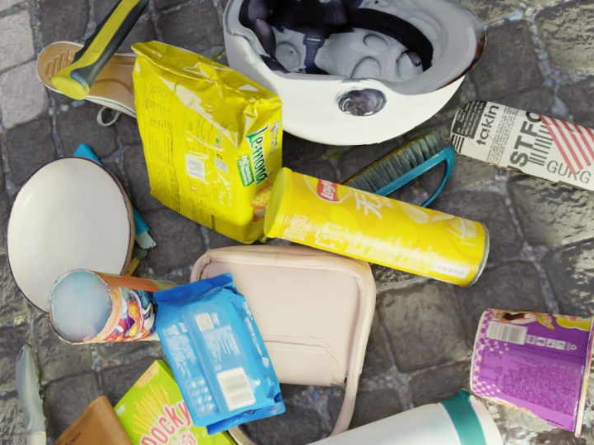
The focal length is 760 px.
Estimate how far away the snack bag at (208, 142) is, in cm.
80.4
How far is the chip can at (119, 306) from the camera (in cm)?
79.5
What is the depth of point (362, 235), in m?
0.725
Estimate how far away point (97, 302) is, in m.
0.911
